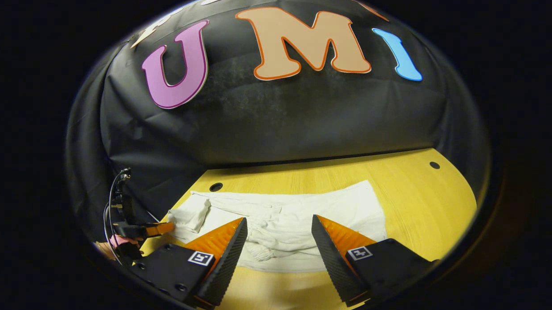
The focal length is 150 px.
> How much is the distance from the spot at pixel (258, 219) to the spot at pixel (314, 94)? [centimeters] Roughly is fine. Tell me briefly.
approx 41 cm
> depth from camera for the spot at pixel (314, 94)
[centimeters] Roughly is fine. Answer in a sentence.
The spot at pixel (314, 94) sits about 36 cm away.
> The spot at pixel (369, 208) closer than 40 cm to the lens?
yep
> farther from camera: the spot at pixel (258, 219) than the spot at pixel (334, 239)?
yep
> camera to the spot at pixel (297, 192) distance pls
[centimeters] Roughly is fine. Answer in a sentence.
The spot at pixel (297, 192) sits about 41 cm away.
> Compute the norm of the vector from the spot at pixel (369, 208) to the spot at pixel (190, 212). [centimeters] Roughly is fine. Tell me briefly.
~50 cm
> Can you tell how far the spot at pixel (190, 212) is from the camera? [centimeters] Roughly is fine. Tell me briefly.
36 cm or so.
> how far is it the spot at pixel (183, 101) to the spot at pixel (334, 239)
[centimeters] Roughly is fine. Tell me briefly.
49 cm
